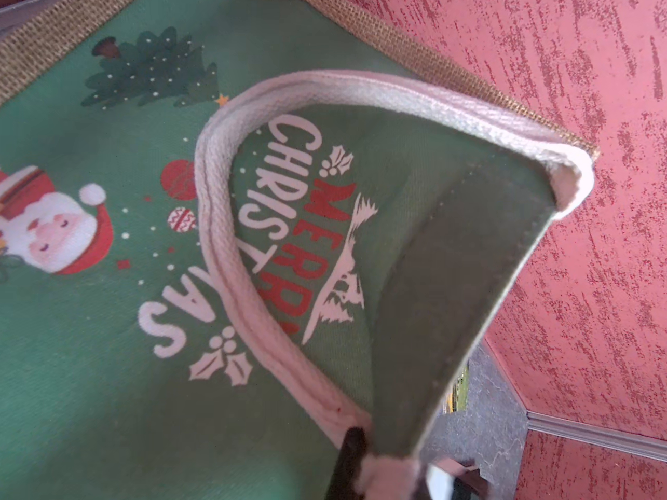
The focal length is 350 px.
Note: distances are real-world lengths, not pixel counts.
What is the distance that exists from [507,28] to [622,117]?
0.552 feet

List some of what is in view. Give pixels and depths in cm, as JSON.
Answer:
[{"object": "green printed panel", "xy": [42, 367], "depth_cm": 13.2}]

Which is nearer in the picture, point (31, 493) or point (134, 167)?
point (31, 493)

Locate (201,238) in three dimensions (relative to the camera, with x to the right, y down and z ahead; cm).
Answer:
(-5.4, -0.5, 15.4)

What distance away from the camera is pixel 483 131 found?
0.121 meters

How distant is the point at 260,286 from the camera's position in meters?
0.146

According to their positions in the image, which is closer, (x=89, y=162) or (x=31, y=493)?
(x=31, y=493)

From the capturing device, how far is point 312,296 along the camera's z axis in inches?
5.64

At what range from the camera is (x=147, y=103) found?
0.180 metres

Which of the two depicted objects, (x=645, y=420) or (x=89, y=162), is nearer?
(x=89, y=162)

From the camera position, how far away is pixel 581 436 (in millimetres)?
843

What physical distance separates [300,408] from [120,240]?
0.097m

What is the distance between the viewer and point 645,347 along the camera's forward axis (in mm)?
567

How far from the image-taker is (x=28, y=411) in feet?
0.417

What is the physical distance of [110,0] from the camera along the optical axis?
0.195 metres

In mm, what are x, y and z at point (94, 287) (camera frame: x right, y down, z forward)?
(-89, 13, 145)

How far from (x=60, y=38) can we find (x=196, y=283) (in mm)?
139

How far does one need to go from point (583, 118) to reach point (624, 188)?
0.110 m
